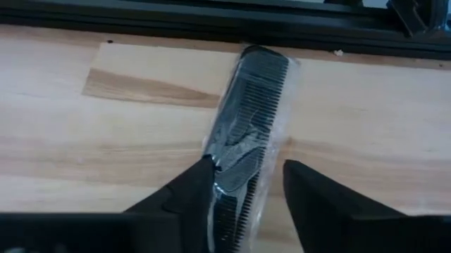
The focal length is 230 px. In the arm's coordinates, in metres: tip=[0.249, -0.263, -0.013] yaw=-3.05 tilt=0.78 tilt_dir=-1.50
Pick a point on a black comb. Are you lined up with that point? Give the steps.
Black comb: pixel (237, 144)
Going straight down, the gripper lands at: (246, 169)
Error right in the picture ≈ -0.005 m
Error up in the picture ≈ 0.012 m
Picture right, in the arm's axes = (cos(yaw), sin(yaw)) = (cos(-3.05), sin(-3.05)) = (-0.996, -0.091)
Picture up, in the arm's axes = (-sin(yaw), cos(yaw)) = (0.091, -0.996)
Move = error right * picture right + error up * picture up = -0.005 * (-0.996, -0.091) + 0.012 * (0.091, -0.996) = (0.006, -0.011) m
Target = tip + move = (0.249, -0.263) + (0.006, -0.011) = (0.255, -0.274) m
Distance to move = sqrt(0.006^2 + (-0.011)^2) = 0.013 m
Lined up (within 0.02 m)? 0.013 < 0.02, so yes
